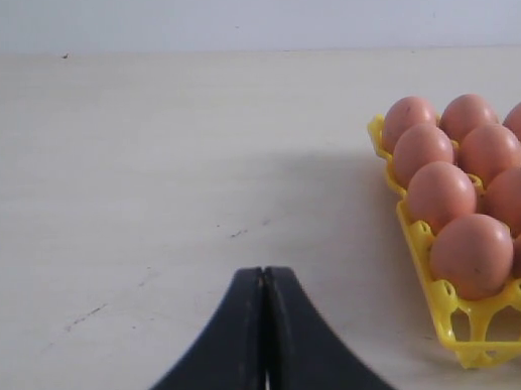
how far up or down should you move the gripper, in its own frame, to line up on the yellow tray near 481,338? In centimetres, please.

It's 10.7 centimetres down in the gripper's frame.

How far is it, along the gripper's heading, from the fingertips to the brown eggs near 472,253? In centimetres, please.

About 13.7 centimetres along the axis.

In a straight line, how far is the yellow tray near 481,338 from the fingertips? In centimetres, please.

Around 20.2 centimetres, I'd say.

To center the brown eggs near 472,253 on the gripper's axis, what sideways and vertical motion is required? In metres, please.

You'd move 0.115 metres to the right and 0.064 metres down.

